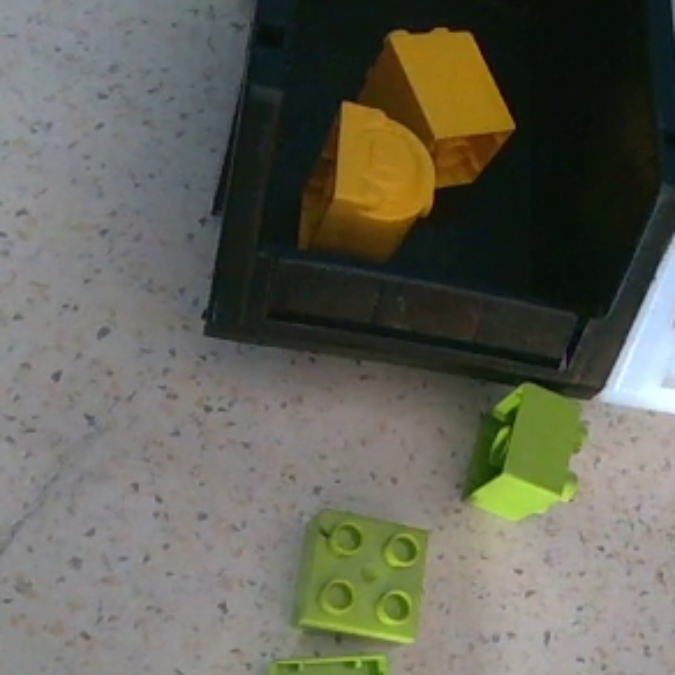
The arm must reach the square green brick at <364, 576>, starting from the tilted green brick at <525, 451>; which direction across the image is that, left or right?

Left

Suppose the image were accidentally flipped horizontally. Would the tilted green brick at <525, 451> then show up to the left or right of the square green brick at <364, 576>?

Left

